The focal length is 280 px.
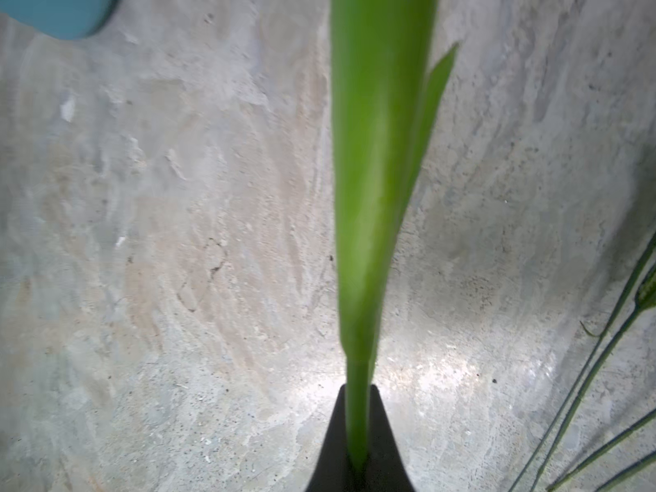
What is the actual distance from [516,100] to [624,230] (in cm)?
7.5

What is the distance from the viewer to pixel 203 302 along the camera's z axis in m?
0.210

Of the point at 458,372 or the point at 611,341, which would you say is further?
the point at 458,372

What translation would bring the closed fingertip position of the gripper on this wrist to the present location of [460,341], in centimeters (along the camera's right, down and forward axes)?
(6.2, -0.1, 4.8)

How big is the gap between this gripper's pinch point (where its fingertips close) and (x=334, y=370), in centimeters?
8.2

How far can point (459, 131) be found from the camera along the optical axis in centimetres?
13.7

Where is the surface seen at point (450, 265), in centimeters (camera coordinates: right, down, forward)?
(6.7, 1.0, 14.3)

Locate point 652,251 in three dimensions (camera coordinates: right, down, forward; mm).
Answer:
(145, 2, 109)

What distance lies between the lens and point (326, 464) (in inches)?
2.49

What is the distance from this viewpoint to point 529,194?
0.126 m

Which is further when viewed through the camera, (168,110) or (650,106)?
(168,110)

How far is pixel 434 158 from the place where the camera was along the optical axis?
0.143m

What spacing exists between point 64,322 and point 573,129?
0.400 m

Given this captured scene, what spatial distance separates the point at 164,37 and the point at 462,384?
0.952 feet

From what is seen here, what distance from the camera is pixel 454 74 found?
0.448ft

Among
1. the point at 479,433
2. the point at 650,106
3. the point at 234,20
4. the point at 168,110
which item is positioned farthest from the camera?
the point at 168,110

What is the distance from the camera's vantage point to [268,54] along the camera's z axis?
0.178 m

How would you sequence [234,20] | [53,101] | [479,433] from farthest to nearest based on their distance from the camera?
[53,101] → [234,20] → [479,433]

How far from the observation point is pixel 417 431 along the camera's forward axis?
0.155m

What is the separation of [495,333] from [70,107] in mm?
356

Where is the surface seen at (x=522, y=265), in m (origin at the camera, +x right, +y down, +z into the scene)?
(0.098, 0.009, 0.129)

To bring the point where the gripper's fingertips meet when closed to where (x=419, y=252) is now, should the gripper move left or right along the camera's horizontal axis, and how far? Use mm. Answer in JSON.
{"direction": "right", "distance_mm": 41}

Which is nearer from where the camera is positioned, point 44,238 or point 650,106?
point 650,106

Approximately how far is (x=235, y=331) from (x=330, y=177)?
12.0cm

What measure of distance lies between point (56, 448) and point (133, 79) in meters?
0.323

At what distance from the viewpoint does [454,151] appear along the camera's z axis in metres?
0.139

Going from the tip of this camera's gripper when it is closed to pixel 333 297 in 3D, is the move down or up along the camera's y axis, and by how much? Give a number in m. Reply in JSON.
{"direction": "up", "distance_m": 0.020}
